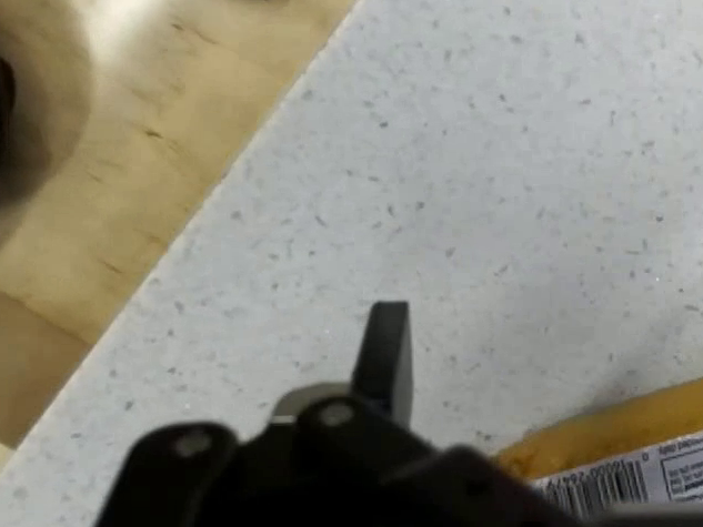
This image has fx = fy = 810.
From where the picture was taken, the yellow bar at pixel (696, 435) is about 0.23 metres away.
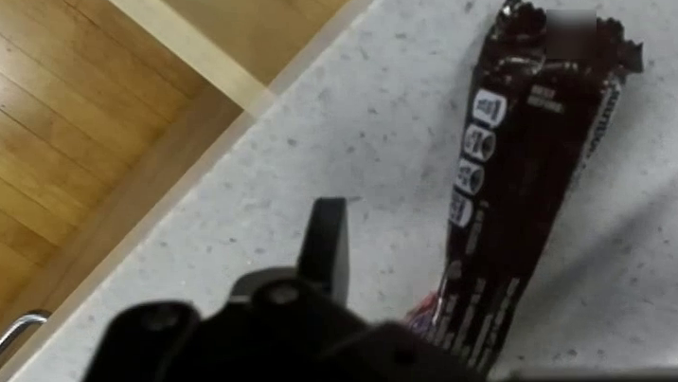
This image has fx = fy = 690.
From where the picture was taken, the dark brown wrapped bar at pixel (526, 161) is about 0.15 metres away.
